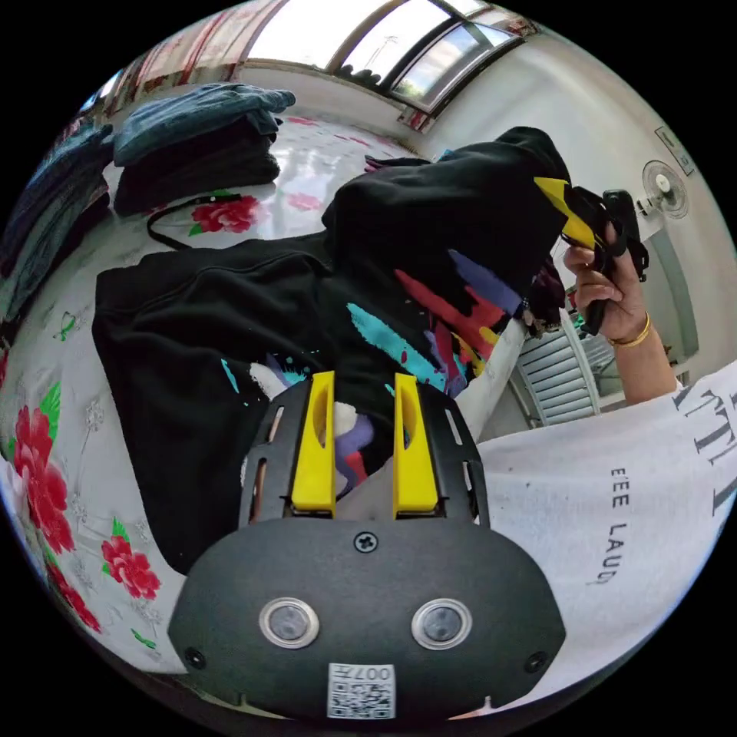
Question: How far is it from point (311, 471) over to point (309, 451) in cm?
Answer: About 0.9 centimeters

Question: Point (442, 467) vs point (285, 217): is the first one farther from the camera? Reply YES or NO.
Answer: NO

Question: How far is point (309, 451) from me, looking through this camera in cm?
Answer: About 7.6 centimeters

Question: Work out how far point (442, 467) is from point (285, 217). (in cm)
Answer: About 45.8 centimeters

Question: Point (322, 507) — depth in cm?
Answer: About 6.0 centimeters

